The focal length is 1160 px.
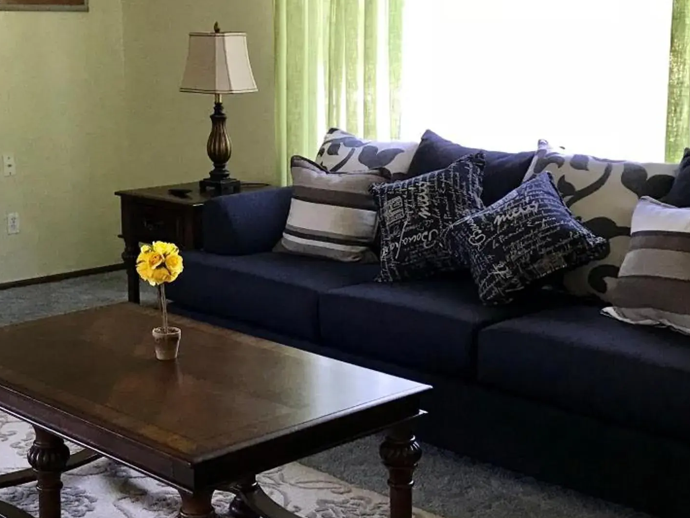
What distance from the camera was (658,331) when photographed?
3.26 metres

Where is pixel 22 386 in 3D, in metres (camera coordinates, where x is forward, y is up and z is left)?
(2.62, -0.29, 0.74)

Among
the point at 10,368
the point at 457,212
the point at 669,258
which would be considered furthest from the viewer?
the point at 457,212

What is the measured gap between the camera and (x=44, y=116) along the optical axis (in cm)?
590

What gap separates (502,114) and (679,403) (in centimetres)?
186

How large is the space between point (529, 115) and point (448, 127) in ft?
1.20

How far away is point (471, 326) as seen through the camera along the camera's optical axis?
11.3 feet

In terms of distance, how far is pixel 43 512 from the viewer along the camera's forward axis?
105 inches

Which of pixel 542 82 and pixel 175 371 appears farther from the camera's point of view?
pixel 542 82

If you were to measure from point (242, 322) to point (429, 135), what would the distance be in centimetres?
99

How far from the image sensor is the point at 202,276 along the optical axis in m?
4.32

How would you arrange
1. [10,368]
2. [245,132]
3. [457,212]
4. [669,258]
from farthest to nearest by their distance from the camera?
[245,132]
[457,212]
[669,258]
[10,368]

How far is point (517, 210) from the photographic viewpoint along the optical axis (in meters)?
3.66

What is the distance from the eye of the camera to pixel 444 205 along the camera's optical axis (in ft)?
13.0

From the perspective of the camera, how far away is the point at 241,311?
417cm

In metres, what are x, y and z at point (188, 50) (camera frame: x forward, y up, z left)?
(5.14, 0.94, 0.70)

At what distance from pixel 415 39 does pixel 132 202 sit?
143 cm

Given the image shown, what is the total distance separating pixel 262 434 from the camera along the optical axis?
2369mm

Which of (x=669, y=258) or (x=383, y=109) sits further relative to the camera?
(x=383, y=109)

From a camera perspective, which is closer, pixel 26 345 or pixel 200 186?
pixel 26 345

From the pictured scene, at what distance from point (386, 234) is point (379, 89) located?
3.49 ft

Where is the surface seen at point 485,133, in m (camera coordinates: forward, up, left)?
(4.61, 0.49, -0.55)

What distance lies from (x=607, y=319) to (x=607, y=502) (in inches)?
19.9
